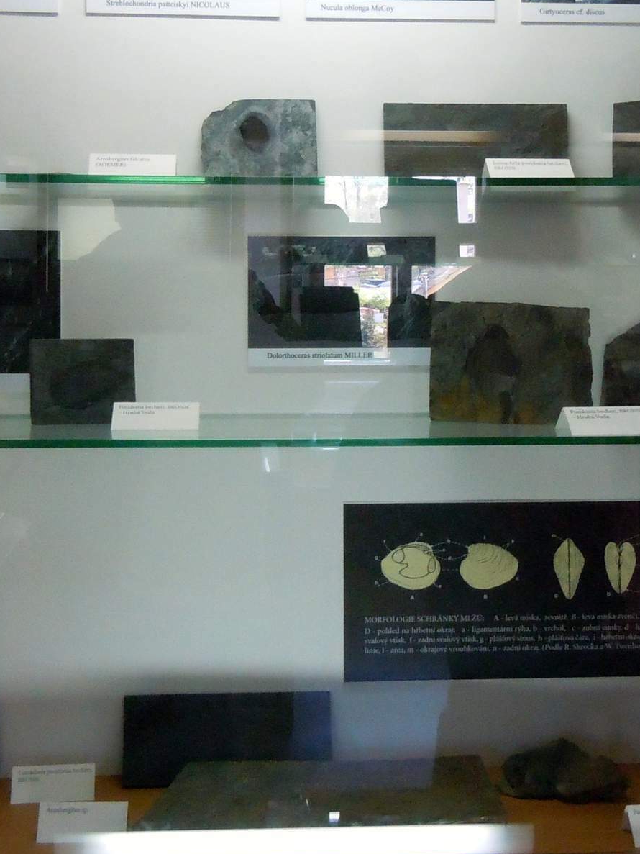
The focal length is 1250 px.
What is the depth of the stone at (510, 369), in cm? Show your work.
Edge pixels: (429, 366), (592, 366)
Real span ≈ 17.4 cm
Span in pixels = 592 - 429 = 163 px
Depth = focal length * real span / span in pixels = 1250 * 17.4 / 163 = 133.4 cm
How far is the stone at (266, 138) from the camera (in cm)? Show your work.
Edge pixels: (200, 138), (316, 138)
Real span ≈ 10.9 cm
Span in pixels = 316 - 200 = 116 px
Depth = focal length * real span / span in pixels = 1250 * 10.9 / 116 = 117.5 cm
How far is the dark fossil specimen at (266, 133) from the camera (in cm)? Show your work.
Edge pixels: (200, 138), (316, 138)
Real span ≈ 10.9 cm
Span in pixels = 316 - 200 = 116 px
Depth = focal length * real span / span in pixels = 1250 * 10.9 / 116 = 117.5 cm
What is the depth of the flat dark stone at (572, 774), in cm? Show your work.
Edge pixels: (502, 766), (628, 778)
Real span ≈ 13.8 cm
Span in pixels = sqrt((628 - 502)^2 + (778 - 766)^2) = 127 px
Depth = focal length * real span / span in pixels = 1250 * 13.8 / 127 = 135.8 cm
